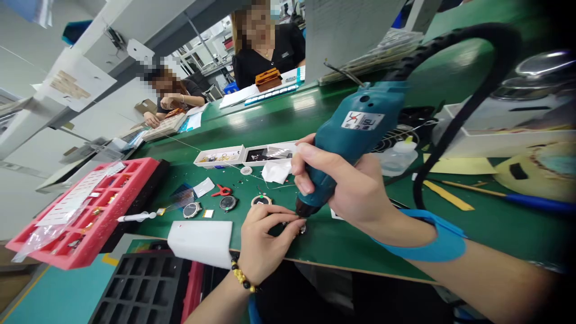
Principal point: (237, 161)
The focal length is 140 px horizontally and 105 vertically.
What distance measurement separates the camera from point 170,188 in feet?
1.648

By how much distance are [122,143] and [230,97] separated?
0.904 meters

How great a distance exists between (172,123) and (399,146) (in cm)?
99.7

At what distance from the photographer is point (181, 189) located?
472 millimetres

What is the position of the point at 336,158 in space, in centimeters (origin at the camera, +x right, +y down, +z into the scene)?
(8.0, -0.3, 11.4)

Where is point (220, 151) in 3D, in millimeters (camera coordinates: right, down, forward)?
(-62, -45, 483)

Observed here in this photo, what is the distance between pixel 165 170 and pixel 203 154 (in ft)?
0.639

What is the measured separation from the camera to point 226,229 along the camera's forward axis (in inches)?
11.70

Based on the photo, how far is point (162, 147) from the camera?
1.021m

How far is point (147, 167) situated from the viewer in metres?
0.448

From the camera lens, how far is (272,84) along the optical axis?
2.386 ft

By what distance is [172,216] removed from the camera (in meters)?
0.403

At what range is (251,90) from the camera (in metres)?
0.839

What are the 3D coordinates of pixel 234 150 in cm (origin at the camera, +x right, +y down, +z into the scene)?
(-1.6, -5.0, 46.4)

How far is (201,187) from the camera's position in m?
0.430
